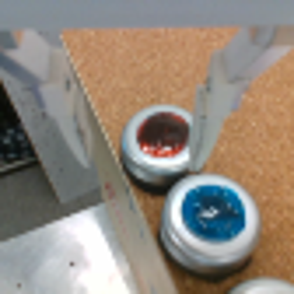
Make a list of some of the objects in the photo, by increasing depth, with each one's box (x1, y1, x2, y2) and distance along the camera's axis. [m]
blue silver round container: [161, 175, 259, 276], 0.235 m
blue silver round container: [122, 105, 192, 186], 0.274 m
silver metal plate: [0, 203, 133, 294], 0.733 m
black keyboard: [0, 91, 35, 172], 1.995 m

